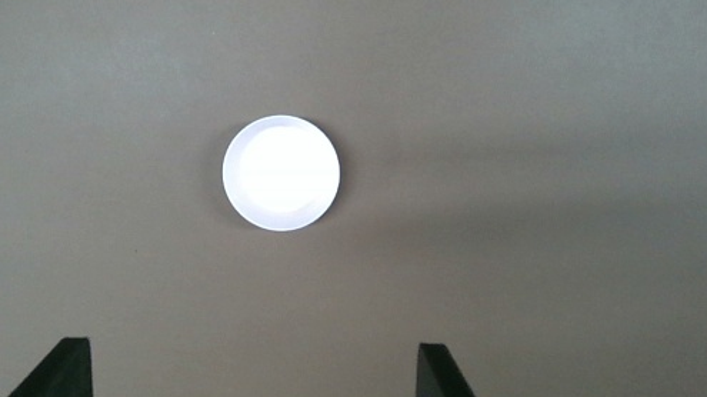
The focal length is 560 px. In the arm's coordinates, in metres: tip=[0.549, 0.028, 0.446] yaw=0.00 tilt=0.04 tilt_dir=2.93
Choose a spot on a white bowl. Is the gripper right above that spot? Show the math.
White bowl: at (282, 173)
Going straight down, the gripper lands at: (298, 190)
Offset right in the image: about -0.017 m
Offset up in the image: about 0.019 m
Image right, in the arm's axes = (cos(yaw), sin(yaw)) = (cos(0.00), sin(0.00)) = (1.000, 0.000)
Image up, in the arm's axes = (-sin(yaw), cos(yaw)) = (0.000, 1.000)
Move = offset right * image right + offset up * image up = -0.017 * (1.000, 0.000) + 0.019 * (0.000, 1.000) = (-0.017, 0.019) m
New position = tip + move = (0.549, 0.028) + (-0.017, 0.019) = (0.532, 0.047) m
Length of the move = sqrt((-0.017)^2 + 0.019^2) = 0.025 m
Lined up (within 0.02 m)? 0.025 >= 0.02, so no
